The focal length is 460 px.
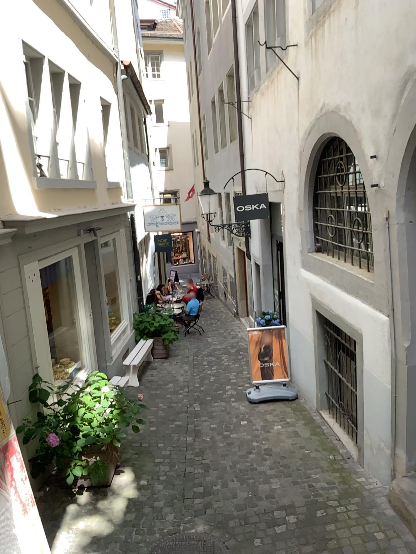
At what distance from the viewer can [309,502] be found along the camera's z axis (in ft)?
14.4

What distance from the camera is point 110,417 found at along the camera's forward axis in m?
4.92

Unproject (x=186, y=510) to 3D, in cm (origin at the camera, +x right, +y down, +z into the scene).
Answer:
(-22, 228, 450)

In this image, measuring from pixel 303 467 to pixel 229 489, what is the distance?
843 millimetres

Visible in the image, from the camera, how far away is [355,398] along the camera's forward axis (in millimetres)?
4887

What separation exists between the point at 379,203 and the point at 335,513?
2775mm

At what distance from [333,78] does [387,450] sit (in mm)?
3647

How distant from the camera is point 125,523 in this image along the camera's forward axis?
4328mm

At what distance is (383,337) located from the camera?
4262 mm

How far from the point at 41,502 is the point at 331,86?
5082mm

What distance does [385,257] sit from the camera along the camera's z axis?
409 centimetres

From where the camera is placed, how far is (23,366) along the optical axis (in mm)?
4824

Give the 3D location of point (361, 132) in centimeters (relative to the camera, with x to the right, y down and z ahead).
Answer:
(135, -126, 408)

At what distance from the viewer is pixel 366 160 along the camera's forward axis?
403cm

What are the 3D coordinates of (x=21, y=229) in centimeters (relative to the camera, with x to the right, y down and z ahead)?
(-194, -48, 481)

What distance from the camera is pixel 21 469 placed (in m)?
2.70
